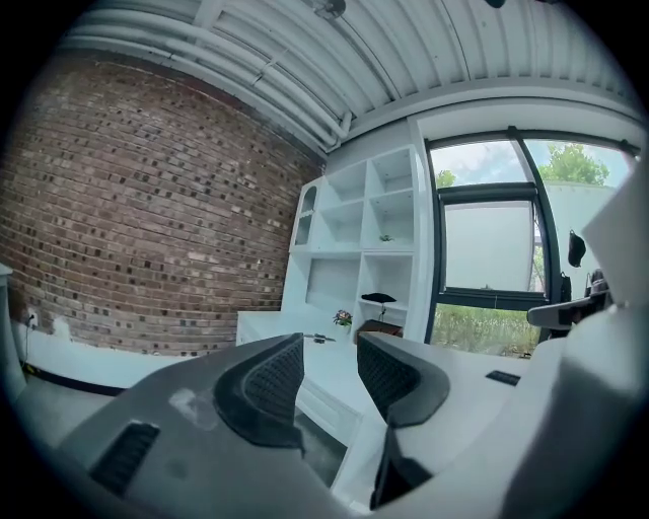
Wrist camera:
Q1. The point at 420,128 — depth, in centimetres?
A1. Roughly 100.2 centimetres.

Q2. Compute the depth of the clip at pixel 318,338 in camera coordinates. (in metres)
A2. Roughly 0.733 metres.

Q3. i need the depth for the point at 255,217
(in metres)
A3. Roughly 1.138 metres.

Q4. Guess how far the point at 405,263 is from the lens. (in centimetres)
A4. Roughly 92.7 centimetres.

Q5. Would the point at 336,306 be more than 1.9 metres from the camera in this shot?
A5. No.

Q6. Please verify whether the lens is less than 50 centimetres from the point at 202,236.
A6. No.

